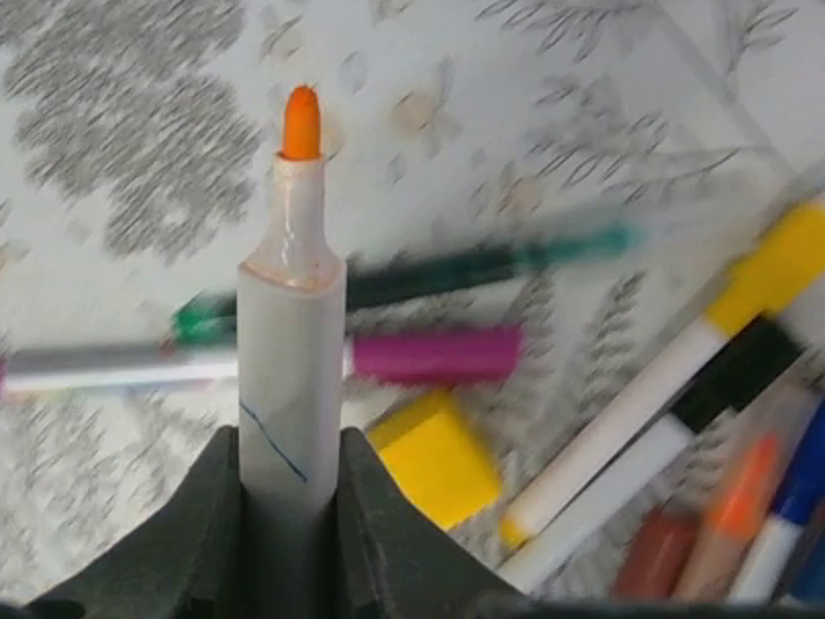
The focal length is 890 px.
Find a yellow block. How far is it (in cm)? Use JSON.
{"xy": [433, 452], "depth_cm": 20.9}
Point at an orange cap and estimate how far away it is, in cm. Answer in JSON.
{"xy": [740, 503], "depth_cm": 21.4}
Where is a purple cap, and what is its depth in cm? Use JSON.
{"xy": [433, 356], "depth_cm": 21.6}
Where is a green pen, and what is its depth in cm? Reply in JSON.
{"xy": [205, 323], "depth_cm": 23.1}
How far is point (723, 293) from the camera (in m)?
0.209
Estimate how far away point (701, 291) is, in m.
0.215
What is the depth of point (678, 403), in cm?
21.2
